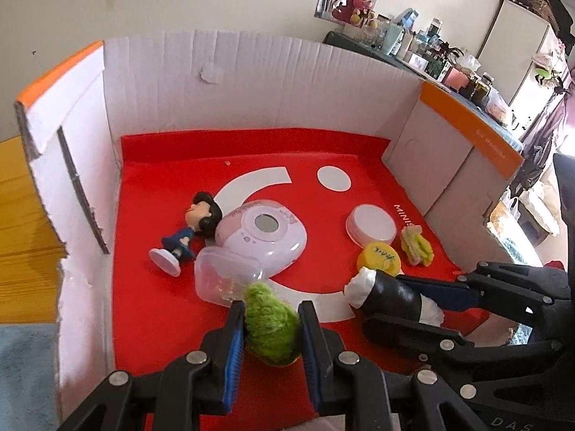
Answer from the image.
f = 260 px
(1) The direction from the yellow disc located at x=379, y=255 to the fuzzy green toy located at x=272, y=324 in the image: down or up?
Solution: Down
(2) The figurine located at x=203, y=214 stays where it is. Does the fuzzy green toy located at x=272, y=324 need to move up or down in the image to get there?
Solution: Up
(3) Which side of the image would the yellow disc located at x=379, y=255 move toward on its way to the figurine located at x=203, y=214, the left or the right?
Solution: Left
(4) Which is it for the yellow disc located at x=379, y=255 to reach the fuzzy green toy located at x=272, y=324: farther from the camera, or closer to it?
Solution: Closer
(5) Horizontal direction for moving the fuzzy green toy located at x=272, y=324 to the yellow disc located at x=379, y=255? (left/right)
Solution: Right
(6) To get the figurine located at x=203, y=214 over to the fuzzy green toy located at x=272, y=324, would it have to move closer to the camera or farther from the camera?
Solution: Closer
(7) Is the fuzzy green toy located at x=272, y=324 too wide to fit between gripper fingers opened all the way to 1 centimeter? Write 1 for yes and 0 for no.
Solution: 1
